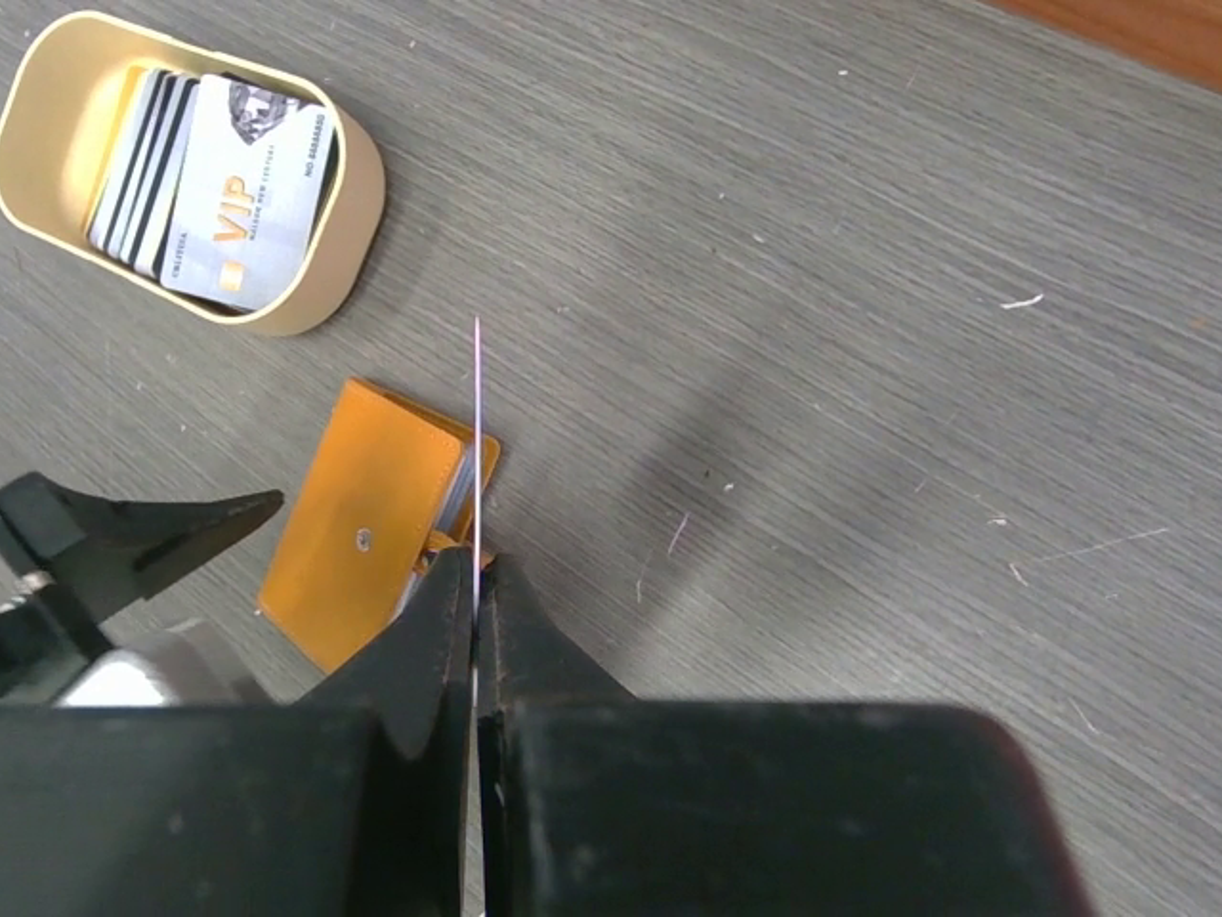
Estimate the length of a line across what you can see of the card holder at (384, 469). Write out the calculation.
Real size ≈ 10.5 cm
Edge pixels: (319, 663), (427, 408)
Size in the image = √((427 − 319)² + (663 − 408)²) = 277 px
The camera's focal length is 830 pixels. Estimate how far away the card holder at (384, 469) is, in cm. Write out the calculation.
Distance from the camera = focal length × real size / size in the image = 830 × 10.5 / 277 = 31.5 cm
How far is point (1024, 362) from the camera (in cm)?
26.8
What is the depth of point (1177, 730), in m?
0.250
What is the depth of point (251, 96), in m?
0.325
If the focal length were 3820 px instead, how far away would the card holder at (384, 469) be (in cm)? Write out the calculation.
Distance from the camera = focal length × real size / size in the image = 3820 × 10.5 / 277 = 144.8 cm
